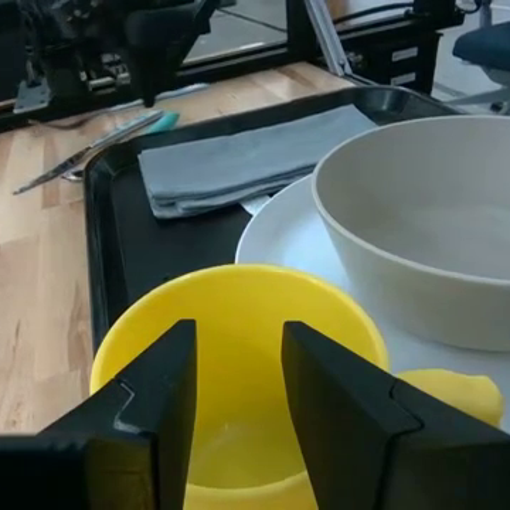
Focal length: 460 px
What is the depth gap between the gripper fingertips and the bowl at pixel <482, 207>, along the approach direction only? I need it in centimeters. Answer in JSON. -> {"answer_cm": 19.4}
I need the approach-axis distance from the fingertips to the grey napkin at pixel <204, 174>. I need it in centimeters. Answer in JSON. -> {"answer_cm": 32.4}
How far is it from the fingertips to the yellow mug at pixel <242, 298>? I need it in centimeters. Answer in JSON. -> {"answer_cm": 7.6}
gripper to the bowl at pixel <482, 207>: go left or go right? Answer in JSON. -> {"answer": "right"}
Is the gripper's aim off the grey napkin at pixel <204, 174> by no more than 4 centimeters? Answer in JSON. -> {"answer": true}
